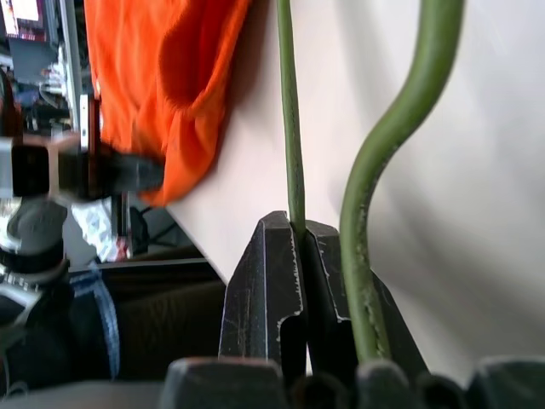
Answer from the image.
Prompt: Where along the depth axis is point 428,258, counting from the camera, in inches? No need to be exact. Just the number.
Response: 4

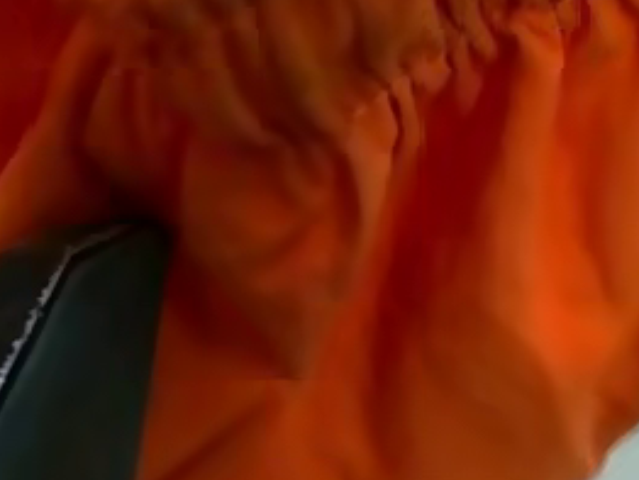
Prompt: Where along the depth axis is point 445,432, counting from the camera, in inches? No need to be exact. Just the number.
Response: 4

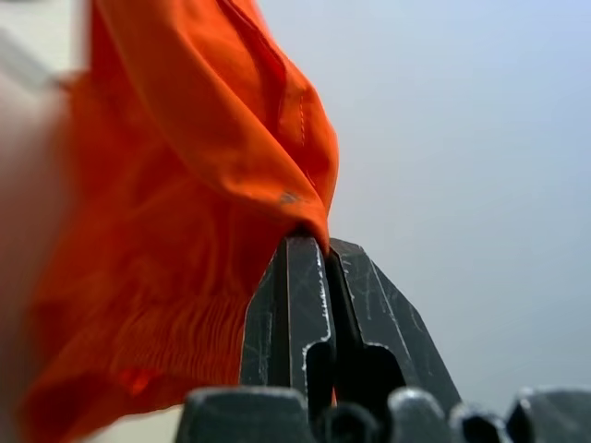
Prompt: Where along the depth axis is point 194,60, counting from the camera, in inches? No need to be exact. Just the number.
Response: 4

